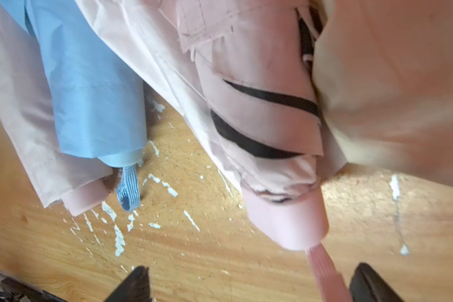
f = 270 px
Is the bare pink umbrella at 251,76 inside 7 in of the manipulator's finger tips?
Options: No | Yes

Yes

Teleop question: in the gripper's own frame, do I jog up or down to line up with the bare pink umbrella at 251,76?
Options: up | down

up

